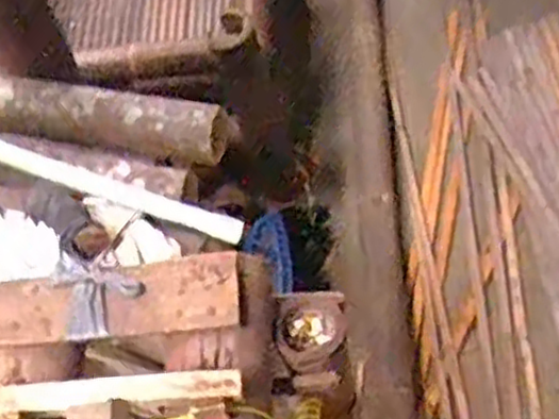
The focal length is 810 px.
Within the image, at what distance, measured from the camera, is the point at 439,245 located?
1.627 m

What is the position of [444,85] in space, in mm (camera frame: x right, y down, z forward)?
(349, -262, 1737)

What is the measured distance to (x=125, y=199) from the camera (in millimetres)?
875

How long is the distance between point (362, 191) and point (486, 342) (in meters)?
0.382

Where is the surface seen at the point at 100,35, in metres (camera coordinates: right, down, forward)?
(-0.365, -0.354, 1.671)

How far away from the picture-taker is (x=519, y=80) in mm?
1726

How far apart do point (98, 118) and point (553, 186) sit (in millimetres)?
969

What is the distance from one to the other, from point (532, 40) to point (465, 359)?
0.684 meters

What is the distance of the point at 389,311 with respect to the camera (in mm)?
1574

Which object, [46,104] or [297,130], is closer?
[46,104]

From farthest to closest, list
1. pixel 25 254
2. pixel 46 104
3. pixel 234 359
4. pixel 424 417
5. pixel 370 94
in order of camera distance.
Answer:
1. pixel 370 94
2. pixel 424 417
3. pixel 46 104
4. pixel 25 254
5. pixel 234 359

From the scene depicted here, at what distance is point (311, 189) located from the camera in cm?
164.0

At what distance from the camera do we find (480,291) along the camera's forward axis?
1605mm

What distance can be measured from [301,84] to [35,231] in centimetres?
88.3

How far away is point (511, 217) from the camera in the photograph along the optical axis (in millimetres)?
1607

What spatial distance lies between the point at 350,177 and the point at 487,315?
15.12 inches

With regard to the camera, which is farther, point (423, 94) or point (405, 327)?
point (423, 94)

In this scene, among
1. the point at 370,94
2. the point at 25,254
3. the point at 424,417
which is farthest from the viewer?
the point at 370,94

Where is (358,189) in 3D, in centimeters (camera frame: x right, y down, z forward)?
(15.9, -3.9, 164.8)

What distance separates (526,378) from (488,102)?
58.8 cm

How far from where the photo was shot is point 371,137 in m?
1.684

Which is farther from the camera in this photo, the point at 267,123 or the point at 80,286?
the point at 267,123

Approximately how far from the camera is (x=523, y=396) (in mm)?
1418
